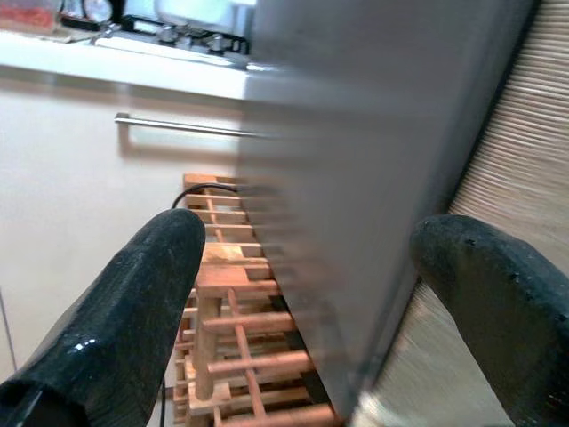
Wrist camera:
1. I'd like the distance from the camera to the spot at pixel (541, 347). Roughly is fine. Use a full sentence.
The estimated depth of the spot at pixel (541, 347) from the camera is 62 mm.
2. The spot at pixel (431, 392) — depth? Roughly is fine. Use a full sentence.
The depth at the spot at pixel (431, 392) is 186 mm.
3. i need the depth for the spot at pixel (513, 200)
Roughly is fine. Use a full sentence.
From the lens, the spot at pixel (513, 200) is about 132 mm away.
4. camera-to-spot at pixel (162, 134) minus camera-to-spot at pixel (532, 342)? Roughly is fine. Use a full sentence.
The camera's distance to the spot at pixel (162, 134) is greater than its distance to the spot at pixel (532, 342) by 469 mm.
5. How far does the spot at pixel (208, 159) lie from the point of view of this shot? Roughly is fine. Use a full sentence.
The estimated depth of the spot at pixel (208, 159) from the camera is 571 mm.
